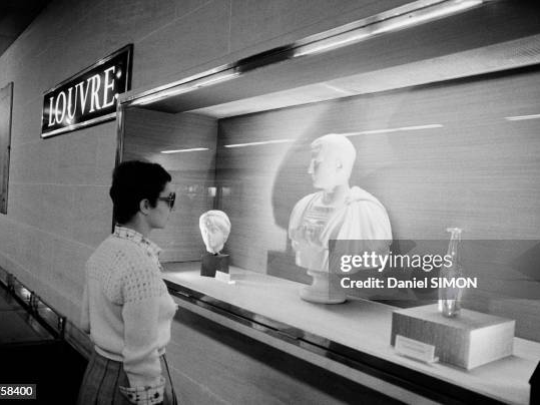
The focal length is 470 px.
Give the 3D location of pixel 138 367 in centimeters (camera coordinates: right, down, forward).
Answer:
(-38, 48, 137)

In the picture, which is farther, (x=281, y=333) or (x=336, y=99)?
(x=336, y=99)

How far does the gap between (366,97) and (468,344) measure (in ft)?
3.24

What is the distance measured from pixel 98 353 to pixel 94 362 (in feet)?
0.13

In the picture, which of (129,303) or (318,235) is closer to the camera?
(129,303)

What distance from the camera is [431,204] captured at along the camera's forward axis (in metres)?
1.56

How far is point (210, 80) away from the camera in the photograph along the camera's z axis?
1.87 m

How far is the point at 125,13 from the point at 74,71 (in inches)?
42.3

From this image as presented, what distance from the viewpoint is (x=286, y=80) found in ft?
5.75

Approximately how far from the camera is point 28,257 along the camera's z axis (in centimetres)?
485

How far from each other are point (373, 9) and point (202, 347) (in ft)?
5.60

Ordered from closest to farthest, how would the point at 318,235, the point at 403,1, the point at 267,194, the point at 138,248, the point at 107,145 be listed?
1. the point at 403,1
2. the point at 138,248
3. the point at 318,235
4. the point at 267,194
5. the point at 107,145

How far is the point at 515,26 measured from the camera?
112cm

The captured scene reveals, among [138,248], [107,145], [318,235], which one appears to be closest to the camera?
[138,248]

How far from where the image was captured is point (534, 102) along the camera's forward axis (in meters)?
1.31

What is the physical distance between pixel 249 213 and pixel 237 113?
19.8 inches

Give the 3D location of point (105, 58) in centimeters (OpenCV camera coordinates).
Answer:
(-115, -100, 328)

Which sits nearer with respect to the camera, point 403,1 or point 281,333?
point 403,1

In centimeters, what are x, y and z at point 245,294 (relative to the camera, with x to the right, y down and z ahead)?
(-10, 36, 187)

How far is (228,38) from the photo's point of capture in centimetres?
211

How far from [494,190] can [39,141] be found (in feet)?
14.8

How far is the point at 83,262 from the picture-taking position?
3475 mm

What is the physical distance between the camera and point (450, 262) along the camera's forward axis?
1.32 m
